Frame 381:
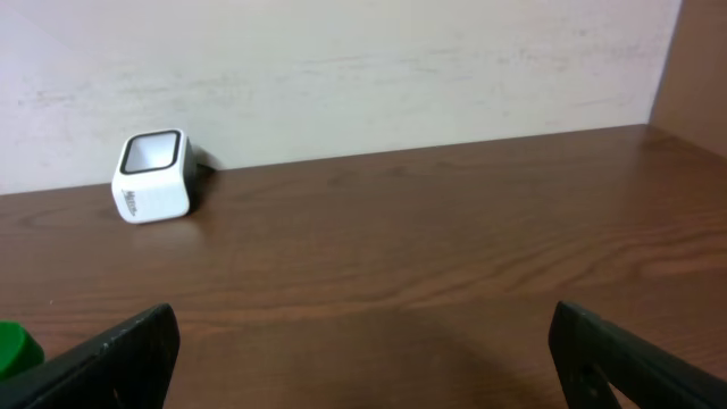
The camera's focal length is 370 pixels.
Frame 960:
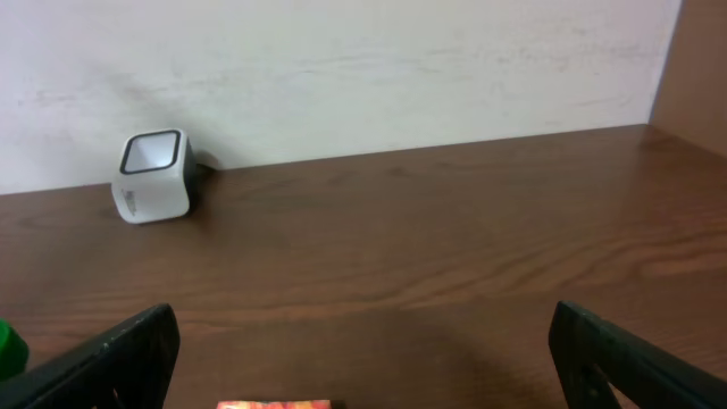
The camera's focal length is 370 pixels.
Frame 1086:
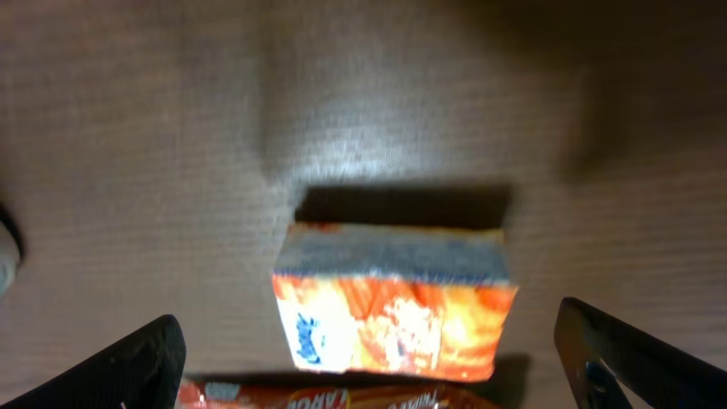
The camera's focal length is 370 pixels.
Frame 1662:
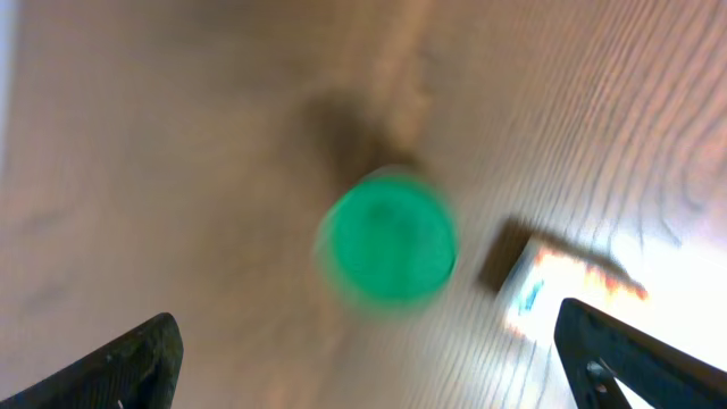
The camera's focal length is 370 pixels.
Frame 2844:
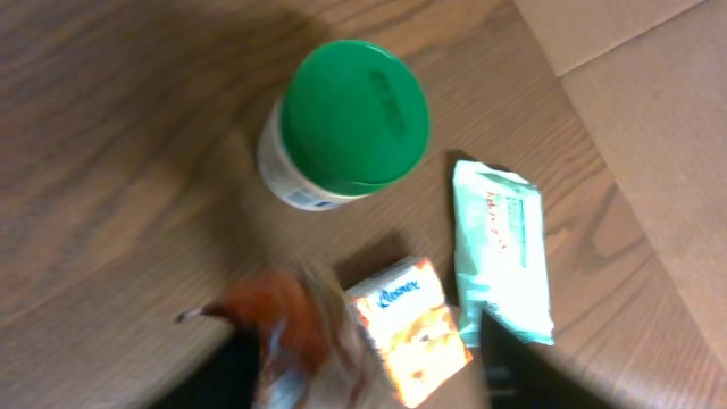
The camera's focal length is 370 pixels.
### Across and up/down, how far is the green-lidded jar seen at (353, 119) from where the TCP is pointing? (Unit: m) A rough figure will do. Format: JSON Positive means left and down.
{"left_m": 0.00, "down_m": -0.04}

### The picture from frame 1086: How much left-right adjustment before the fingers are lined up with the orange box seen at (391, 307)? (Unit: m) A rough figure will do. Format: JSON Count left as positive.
{"left_m": -0.01}

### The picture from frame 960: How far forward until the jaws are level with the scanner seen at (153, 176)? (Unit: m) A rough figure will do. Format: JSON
{"answer_m": 0.35}

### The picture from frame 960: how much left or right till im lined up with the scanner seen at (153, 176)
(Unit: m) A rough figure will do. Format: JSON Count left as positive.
{"left_m": 0.26}

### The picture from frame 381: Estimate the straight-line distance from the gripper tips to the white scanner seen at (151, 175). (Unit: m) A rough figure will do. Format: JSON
{"answer_m": 0.44}

